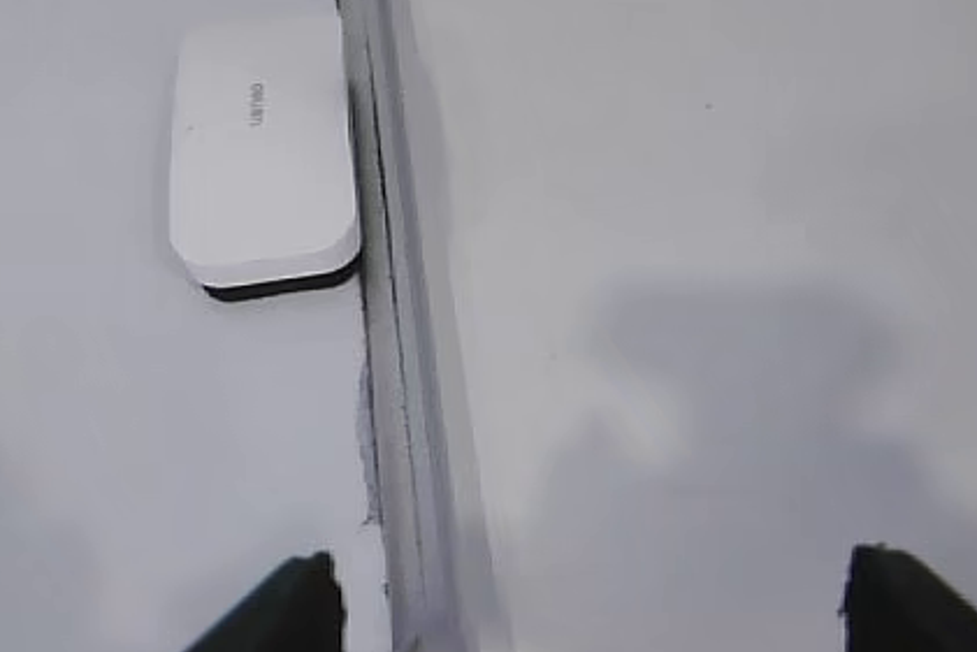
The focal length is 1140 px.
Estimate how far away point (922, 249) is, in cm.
41.7
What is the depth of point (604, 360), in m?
0.389
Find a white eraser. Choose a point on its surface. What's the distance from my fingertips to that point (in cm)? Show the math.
Where the fingertips would meet: pixel (588, 623), depth ≈ 12.1 cm
White eraser: pixel (261, 126), depth ≈ 40.3 cm
Ahead = object depth - fingertip depth = 40.3 - 12.1 = 28.2 cm
Right of the fingertips ≈ -11.8 cm
Down from the fingertips ≈ -11.6 cm
Distance = √(ahead² + right² + down²) = √(28.2² + (-11.8)² + (-11.6)²) = 32.7 cm
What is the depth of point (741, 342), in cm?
39.3
